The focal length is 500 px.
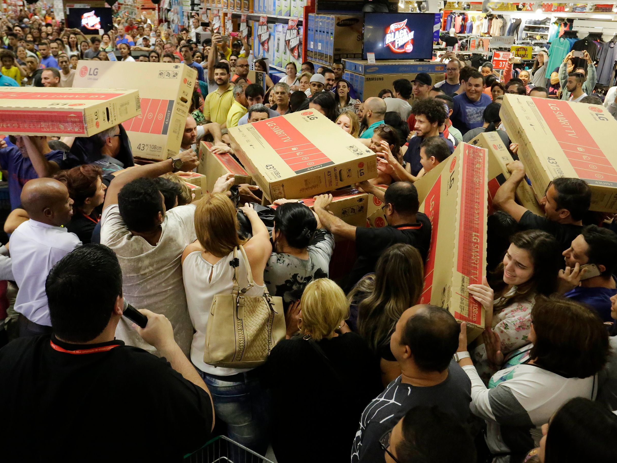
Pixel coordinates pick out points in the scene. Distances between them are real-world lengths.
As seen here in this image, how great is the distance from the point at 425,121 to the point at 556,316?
7.90 ft

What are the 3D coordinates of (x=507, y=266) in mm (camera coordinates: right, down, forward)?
(898, 159, 2289)

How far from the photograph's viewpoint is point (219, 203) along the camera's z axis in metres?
2.01

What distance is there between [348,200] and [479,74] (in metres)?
3.33

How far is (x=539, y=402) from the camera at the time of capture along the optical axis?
172cm

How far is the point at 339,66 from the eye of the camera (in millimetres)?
7079

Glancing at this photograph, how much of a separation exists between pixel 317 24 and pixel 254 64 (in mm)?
1530

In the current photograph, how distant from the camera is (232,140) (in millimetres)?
3355

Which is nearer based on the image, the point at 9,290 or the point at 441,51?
the point at 9,290

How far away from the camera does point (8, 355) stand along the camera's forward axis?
132 centimetres

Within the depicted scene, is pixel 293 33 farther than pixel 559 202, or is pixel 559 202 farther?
pixel 293 33

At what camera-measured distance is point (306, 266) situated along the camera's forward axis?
2396 millimetres

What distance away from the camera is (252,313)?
2047 mm

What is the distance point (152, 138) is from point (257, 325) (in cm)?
219

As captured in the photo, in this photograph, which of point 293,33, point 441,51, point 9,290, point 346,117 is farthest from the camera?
point 441,51

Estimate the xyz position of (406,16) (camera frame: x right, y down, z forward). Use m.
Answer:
(1.40, -3.09, 7.23)

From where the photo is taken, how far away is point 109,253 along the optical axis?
1.44 m

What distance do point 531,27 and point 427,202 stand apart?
41.8ft

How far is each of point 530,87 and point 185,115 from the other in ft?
17.2

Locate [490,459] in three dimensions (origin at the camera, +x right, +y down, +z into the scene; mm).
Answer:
(727, 914, 2030)

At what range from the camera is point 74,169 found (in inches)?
106

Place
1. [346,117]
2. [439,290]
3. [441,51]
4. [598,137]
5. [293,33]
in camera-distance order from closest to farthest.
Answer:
[439,290] < [598,137] < [346,117] < [293,33] < [441,51]

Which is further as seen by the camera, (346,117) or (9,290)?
(346,117)
